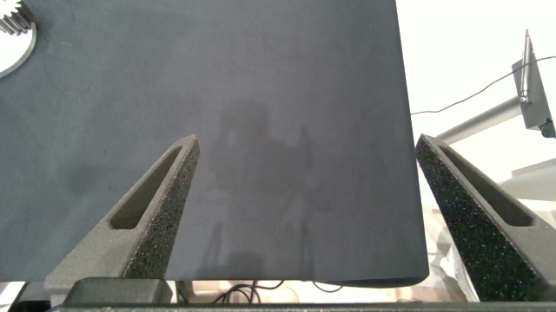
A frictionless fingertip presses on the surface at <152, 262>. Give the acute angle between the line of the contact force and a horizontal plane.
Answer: 10 degrees.
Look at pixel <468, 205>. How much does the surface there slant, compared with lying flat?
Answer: 78 degrees.
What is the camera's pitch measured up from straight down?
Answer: 19 degrees.
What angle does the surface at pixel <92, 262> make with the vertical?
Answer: 50 degrees.
